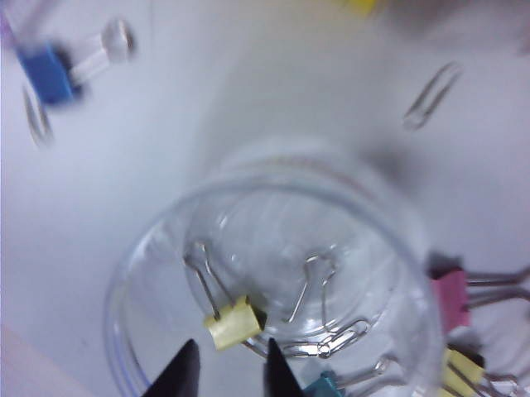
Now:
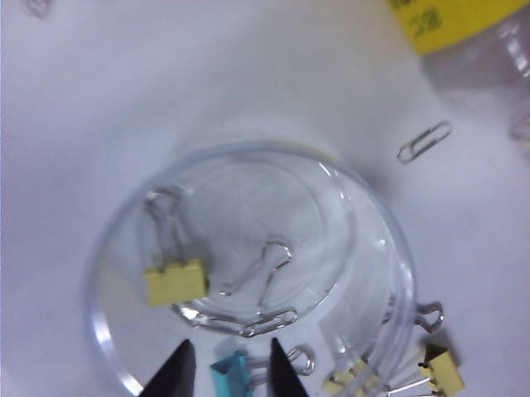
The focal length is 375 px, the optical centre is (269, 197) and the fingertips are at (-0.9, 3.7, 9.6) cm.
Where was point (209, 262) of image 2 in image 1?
[260, 295]
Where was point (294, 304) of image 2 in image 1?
[362, 312]
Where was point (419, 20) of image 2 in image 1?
out of view
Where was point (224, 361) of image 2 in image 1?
[313, 385]
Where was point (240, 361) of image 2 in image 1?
[328, 382]
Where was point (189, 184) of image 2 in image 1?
[213, 229]
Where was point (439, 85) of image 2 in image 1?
[421, 30]
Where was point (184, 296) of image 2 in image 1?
[245, 334]
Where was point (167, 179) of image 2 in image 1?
[190, 230]
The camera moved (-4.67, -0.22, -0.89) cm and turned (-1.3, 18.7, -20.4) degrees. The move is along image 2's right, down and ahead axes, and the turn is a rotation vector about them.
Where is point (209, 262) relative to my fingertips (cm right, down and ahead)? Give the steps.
Same point in image 1: (260, 295)
Lens distortion: small
Corrected for the turn = (260, 295) rotated by (1.3, -18.7, 20.4) degrees = (99, 261)
Shift in x = 99 − 209 = -110 px
Pixels from centre = 99 − 269 = -170 px
Depth = (focal length × move right − pixels from centre × move ahead) ÷ shift = (375 × (-4.67) − (-170) × (-0.89)) ÷ (-110) = (-1751.25 − 151.3) ÷ (-110) = -1902.55 ÷ (-110) = 17.3 cm
Right of the camera = (x − centre x) × depth ÷ focal length = (209 − 269) × 17.3 ÷ 375 = -2.8 cm
Down from the camera = (y − centre y) × depth ÷ focal length = (262 − 197) × 17.3 ÷ 375 = 3.0 cm
Offset = (right, down, depth) − fingertips = (-2.8, 3.0, 17.3) − (-0.9, 3.7, 9.6) = (-1.9, -0.7, 7.7) cm
Between the fingers? no
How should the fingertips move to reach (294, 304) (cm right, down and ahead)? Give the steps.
Same point in image 1: (362, 312)
Lens distortion: small
Corrected for the turn = (362, 312) rotated by (1.3, -18.7, 20.4) degrees = (197, 305)
Shift in x = 197 − 294 = -97 px
Pixels from centre = 197 − 269 = -72 px
Depth = (focal length × move right − pixels from centre × move ahead) ÷ shift = (375 × (-4.67) − (-72) × (-0.89)) ÷ (-97) = (-1751.25 − 64.08) ÷ (-97) = -1815.33 ÷ (-97) = 18.7 cm
Right of the camera = (x − centre x) × depth ÷ focal length = (294 − 269) × 18.7 ÷ 375 = 1.2 cm
Down from the camera = (y − centre y) × depth ÷ focal length = (304 − 197) × 18.7 ÷ 375 = 5.3 cm
Offset = (right, down, depth) − fingertips = (1.2, 5.3, 18.7) − (-0.9, 3.7, 9.6) = (2.1, 1.6, 9.1) cm
Between the fingers? no
